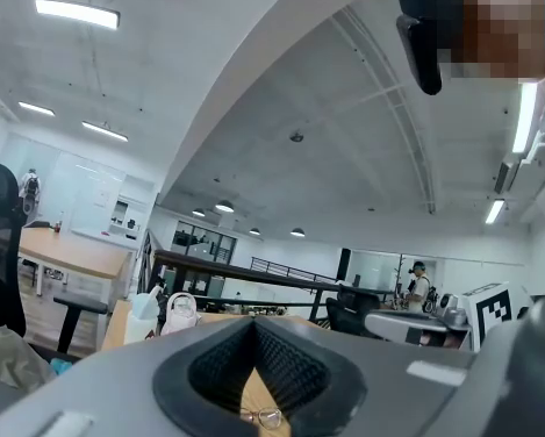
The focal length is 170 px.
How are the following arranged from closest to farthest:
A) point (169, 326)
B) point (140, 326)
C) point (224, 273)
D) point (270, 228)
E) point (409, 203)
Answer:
point (140, 326) < point (169, 326) < point (224, 273) < point (409, 203) < point (270, 228)

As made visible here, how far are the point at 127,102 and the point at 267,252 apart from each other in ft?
21.08

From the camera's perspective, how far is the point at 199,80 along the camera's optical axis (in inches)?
97.91

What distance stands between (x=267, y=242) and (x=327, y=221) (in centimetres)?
237.2

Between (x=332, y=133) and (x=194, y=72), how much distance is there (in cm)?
261.3

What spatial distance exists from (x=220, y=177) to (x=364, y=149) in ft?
13.01

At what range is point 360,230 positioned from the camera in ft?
18.87

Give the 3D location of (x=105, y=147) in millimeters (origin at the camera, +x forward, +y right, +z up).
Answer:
(3546, -4749, 2195)

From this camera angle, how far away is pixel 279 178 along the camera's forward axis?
476.1 cm

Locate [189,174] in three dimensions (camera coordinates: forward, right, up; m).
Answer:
(5.227, -2.655, 1.458)

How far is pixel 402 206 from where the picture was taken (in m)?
4.50

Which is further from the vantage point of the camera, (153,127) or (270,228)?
(270,228)

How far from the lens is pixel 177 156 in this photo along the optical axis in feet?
7.29

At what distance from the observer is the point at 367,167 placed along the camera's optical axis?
11.749ft

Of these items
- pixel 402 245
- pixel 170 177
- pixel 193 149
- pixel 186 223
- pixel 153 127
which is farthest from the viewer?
pixel 186 223

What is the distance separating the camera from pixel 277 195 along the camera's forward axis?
5.63 metres

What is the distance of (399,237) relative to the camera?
16.670 ft

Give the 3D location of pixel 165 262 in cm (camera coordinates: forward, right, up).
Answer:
(82.8, -58.2, -23.7)

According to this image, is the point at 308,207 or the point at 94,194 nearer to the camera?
the point at 94,194

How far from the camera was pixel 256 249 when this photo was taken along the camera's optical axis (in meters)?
6.66

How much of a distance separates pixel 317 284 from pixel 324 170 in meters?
3.05

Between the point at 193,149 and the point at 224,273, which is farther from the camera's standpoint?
the point at 193,149

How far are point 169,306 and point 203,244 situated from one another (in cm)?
614.5
